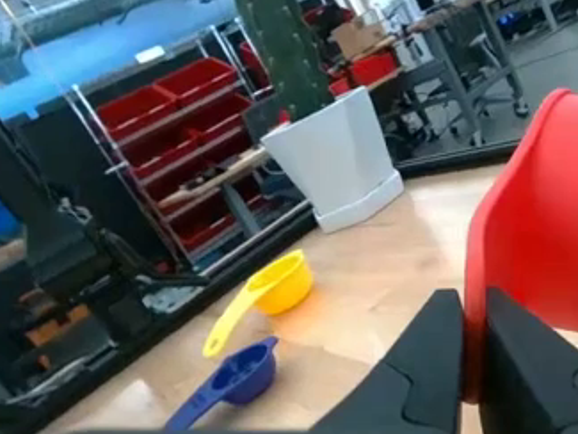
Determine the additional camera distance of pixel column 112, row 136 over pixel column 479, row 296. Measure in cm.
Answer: 384.0cm
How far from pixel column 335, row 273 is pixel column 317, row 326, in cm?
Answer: 10.1cm
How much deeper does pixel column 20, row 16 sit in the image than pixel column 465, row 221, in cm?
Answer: 389.9cm
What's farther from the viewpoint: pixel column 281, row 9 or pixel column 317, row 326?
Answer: pixel column 281, row 9
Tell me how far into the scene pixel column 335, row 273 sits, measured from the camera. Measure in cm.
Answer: 57.6cm
